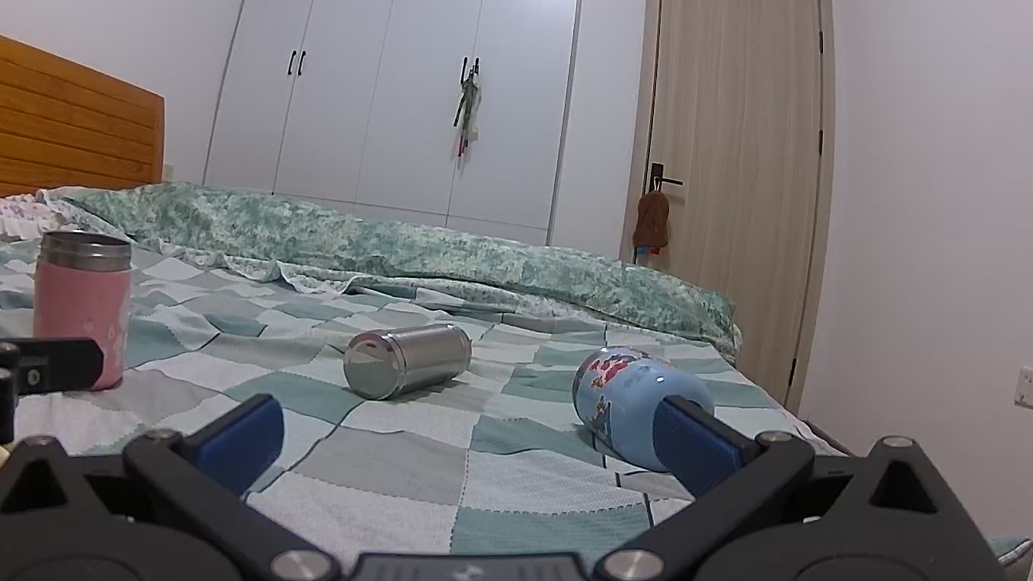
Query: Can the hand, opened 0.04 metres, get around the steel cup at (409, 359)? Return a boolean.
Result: false
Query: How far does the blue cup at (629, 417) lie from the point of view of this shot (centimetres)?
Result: 38.6 centimetres
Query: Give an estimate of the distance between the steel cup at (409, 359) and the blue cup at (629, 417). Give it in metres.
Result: 0.209 metres
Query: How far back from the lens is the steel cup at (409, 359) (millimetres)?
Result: 507 millimetres
